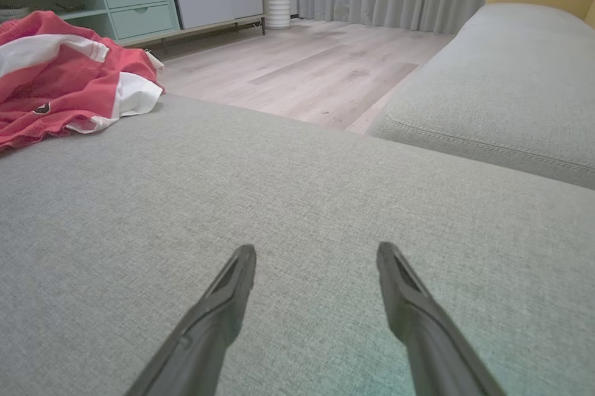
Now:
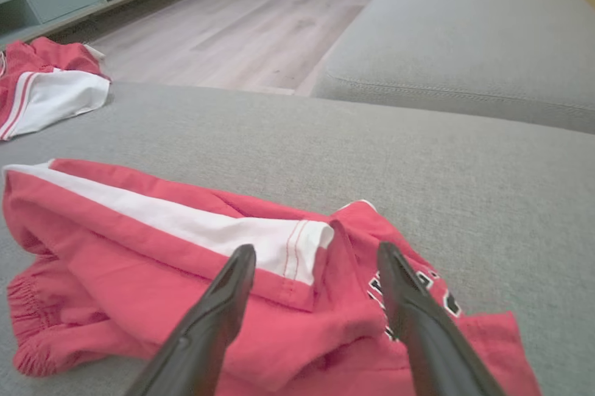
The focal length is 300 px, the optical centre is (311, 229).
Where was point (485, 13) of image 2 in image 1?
[562, 79]
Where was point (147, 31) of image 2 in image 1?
[210, 61]
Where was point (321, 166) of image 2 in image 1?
[388, 214]
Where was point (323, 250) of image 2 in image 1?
hidden
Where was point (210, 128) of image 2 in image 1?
[258, 150]
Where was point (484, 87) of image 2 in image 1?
[567, 153]
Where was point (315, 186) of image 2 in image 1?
[381, 238]
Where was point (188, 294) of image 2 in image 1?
hidden
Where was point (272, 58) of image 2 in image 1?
[323, 99]
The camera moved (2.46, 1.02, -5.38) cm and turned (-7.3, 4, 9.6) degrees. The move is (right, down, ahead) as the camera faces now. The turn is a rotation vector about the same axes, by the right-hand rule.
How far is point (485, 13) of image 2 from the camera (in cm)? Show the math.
Match in image 1: (562, 79)
Lens distortion: too large to triangulate
Depth ~ 55.4 cm
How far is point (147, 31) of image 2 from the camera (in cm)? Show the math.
Match in image 1: (210, 61)
Lens distortion: small
Corrected for the turn = (210, 61) rotated by (7.3, -4, -9.6) degrees = (143, 24)
Parallax in y = 24 - 31 = -7 px, too small to triangulate
Depth ~ 186.2 cm
